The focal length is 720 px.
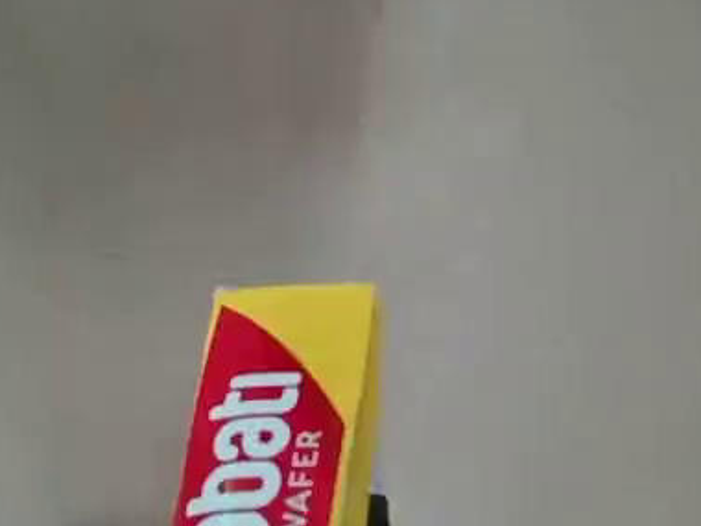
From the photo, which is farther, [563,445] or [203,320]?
[563,445]

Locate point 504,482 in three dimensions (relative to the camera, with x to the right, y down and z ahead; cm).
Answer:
(13.4, 19.2, 62.0)

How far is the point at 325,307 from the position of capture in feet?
0.417

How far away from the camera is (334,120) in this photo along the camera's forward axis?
0.444 meters

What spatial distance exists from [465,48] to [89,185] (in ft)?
0.846

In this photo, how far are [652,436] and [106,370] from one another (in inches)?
17.55

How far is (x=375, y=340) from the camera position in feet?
0.428

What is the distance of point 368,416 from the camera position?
0.403 feet

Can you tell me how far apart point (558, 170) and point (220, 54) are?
0.714ft

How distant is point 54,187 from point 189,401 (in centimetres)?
20.7

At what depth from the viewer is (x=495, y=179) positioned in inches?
18.09

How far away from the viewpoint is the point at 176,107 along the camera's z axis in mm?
444

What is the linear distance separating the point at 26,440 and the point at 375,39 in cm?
46.7

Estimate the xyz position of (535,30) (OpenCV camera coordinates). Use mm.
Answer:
(103, -129, 408)

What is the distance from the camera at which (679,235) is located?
474 millimetres

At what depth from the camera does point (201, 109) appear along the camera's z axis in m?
0.444

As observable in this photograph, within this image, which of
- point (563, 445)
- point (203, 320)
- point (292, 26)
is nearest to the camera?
point (292, 26)

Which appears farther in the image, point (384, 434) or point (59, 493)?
point (59, 493)

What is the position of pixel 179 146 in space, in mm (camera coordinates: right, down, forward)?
(-109, -74, 459)

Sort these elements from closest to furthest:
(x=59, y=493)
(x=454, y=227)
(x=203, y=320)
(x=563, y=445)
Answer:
(x=454, y=227)
(x=203, y=320)
(x=563, y=445)
(x=59, y=493)

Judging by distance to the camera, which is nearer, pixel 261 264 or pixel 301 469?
pixel 301 469

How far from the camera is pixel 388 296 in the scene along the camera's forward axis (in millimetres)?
515

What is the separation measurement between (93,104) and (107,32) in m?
0.048
